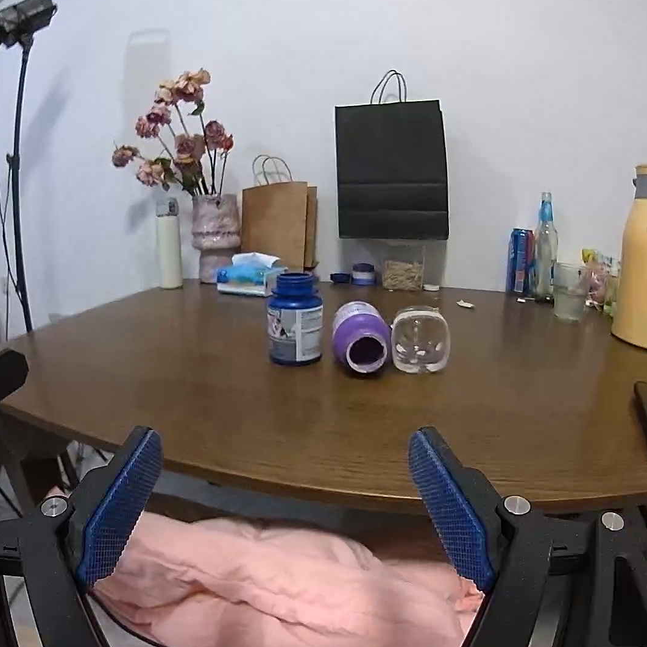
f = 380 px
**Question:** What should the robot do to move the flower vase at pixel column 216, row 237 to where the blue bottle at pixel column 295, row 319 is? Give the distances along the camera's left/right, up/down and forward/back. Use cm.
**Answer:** 18.9 cm right; 22.2 cm down; 53.0 cm back.

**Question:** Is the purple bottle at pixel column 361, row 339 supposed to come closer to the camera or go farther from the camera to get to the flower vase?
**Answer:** Farther.

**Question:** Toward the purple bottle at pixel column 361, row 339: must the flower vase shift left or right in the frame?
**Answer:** Right.

